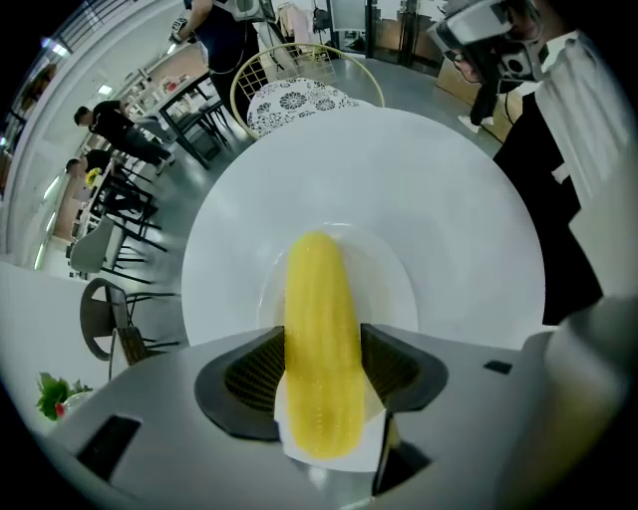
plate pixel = 401,279
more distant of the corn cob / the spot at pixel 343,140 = spot at pixel 343,140
